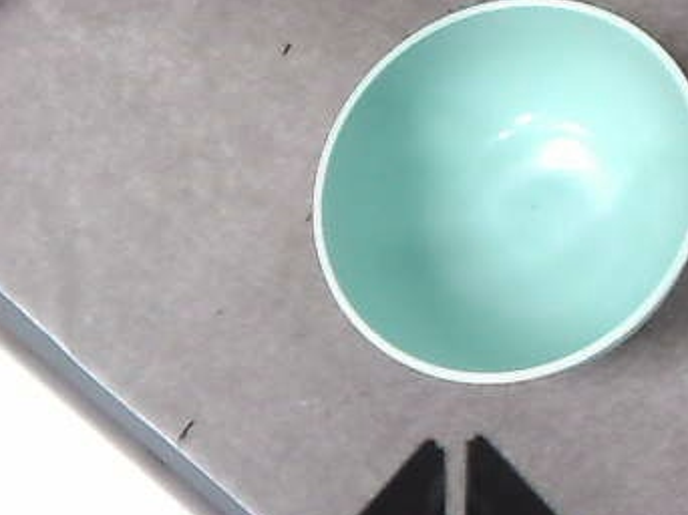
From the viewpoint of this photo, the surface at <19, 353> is 395 mm away.
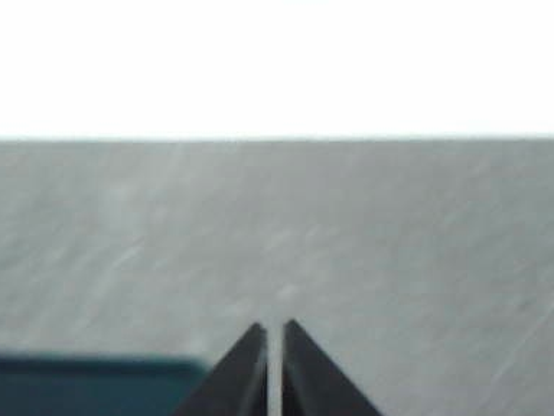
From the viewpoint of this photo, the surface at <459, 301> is 522 mm away.
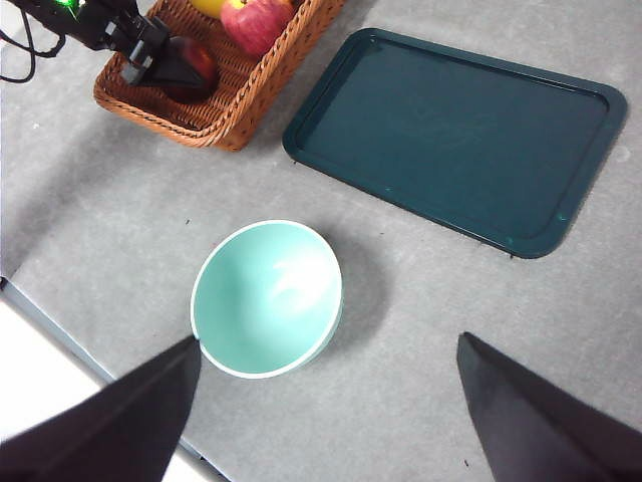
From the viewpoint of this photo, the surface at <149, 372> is 99 mm away.
